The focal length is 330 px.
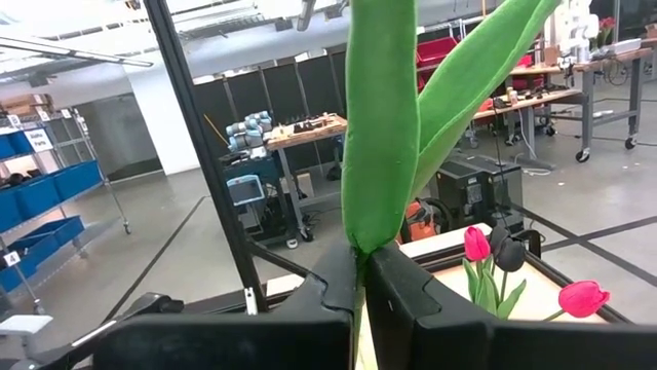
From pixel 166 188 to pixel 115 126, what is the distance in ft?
3.926

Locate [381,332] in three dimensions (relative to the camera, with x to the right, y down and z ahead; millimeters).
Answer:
(12, 34, 79)

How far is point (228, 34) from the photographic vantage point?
15.660 ft

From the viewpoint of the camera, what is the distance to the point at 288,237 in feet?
10.216

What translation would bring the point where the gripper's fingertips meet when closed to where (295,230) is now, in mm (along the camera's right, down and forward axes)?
(-346, 398, 3079)

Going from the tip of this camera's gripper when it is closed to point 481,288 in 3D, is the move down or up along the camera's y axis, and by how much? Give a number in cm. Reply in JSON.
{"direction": "down", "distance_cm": 12.3}

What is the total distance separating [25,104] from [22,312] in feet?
6.597

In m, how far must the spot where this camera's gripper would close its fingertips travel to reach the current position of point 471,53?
0.074

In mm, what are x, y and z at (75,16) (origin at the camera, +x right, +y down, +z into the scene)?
(-3018, -2013, 3903)

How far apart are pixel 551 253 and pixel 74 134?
5.184m

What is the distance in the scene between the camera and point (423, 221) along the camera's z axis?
222.5cm

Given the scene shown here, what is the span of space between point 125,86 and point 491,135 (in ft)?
17.688

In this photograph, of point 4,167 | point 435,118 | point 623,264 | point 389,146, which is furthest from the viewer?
point 4,167

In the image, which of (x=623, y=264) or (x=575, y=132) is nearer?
(x=623, y=264)

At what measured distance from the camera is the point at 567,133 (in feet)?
13.834

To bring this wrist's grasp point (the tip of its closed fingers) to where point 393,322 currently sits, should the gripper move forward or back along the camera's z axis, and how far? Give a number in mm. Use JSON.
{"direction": "back", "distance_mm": 40}

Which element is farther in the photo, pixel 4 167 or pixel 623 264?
pixel 4 167

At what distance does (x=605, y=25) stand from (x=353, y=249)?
4528mm

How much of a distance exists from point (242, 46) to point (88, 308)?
3743 millimetres

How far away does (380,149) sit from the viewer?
0.293 feet

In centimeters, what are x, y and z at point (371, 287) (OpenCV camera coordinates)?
(1.1, 2.6, 8.6)

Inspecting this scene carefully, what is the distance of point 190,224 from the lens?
425.2 cm

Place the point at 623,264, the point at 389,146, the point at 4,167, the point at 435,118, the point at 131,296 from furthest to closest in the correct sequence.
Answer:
the point at 4,167
the point at 131,296
the point at 623,264
the point at 435,118
the point at 389,146

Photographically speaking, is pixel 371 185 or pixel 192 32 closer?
pixel 371 185

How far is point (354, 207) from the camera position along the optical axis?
9.4 centimetres

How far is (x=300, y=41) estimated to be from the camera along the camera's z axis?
481.6 centimetres

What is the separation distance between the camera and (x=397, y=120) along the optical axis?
0.088 meters
